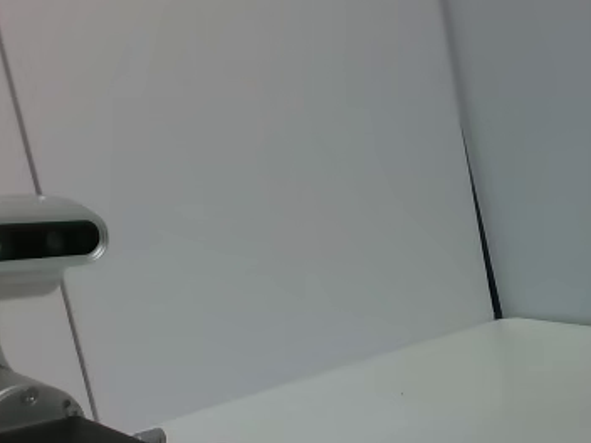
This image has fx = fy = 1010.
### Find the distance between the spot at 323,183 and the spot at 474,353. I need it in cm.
Somewhere around 20.5 cm.

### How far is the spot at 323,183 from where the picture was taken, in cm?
About 92.6 cm from the camera.

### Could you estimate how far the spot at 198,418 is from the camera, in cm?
That's 86.2 cm.

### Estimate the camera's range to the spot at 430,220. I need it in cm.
I'd estimate 97.5 cm.

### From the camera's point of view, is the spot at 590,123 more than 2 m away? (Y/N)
N

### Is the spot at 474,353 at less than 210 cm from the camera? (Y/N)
Y

